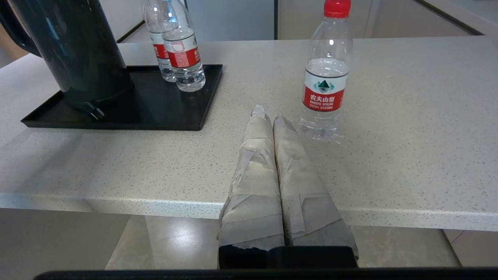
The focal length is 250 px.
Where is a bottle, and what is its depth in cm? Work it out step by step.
Pixel: (331, 43)
Edges: (306, 66), (349, 71)
Size in the image = sqrt((349 - 306)**2 + (71 - 66)**2) = 43 px
Real size ~ 5.9 cm
Distance from the camera = focal length * real size / size in the image = 250 * 5.9 / 43 = 34.3 cm
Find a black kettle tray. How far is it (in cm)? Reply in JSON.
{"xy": [160, 108], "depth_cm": 50.5}
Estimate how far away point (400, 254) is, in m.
1.111
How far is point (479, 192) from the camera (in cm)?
33.3
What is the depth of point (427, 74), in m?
0.557
